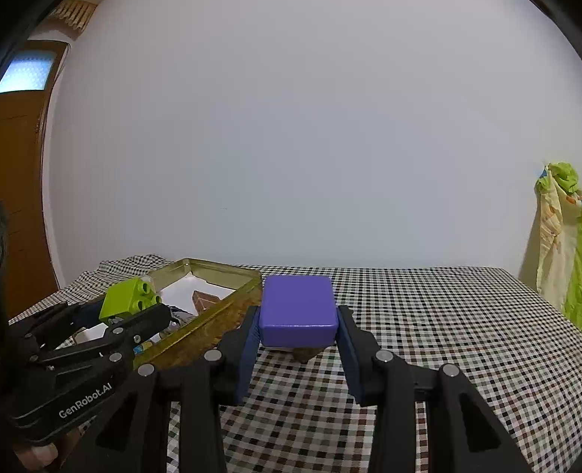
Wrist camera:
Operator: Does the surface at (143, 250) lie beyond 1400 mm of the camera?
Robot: No
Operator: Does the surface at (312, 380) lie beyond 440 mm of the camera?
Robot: No
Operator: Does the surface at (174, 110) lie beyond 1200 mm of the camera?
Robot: No
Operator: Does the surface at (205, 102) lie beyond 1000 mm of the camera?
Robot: No
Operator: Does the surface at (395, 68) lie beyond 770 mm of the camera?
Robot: No
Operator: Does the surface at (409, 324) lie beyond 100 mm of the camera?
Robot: Yes
